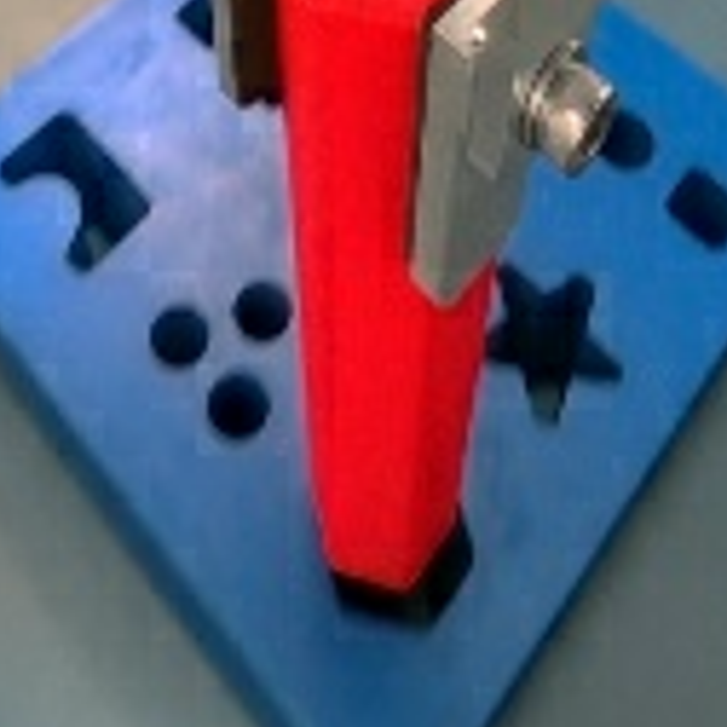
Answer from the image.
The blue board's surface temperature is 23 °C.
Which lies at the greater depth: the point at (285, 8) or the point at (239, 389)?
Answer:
The point at (239, 389)
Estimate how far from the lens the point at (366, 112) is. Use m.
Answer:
Around 0.126 m
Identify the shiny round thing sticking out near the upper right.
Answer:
It looks like a metal bolt or screw head.
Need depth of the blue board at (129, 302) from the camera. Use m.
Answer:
Around 0.279 m
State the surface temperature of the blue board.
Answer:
The blue board's surface temperature is 23 °C.
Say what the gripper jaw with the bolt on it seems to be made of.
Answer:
It seems to be made of grey metal.
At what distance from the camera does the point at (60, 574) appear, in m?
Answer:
Around 0.295 m
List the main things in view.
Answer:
In view are a red peg, a blue board with shaped holes, metal gripper jaws with a bolt, and a grey surface under the board.
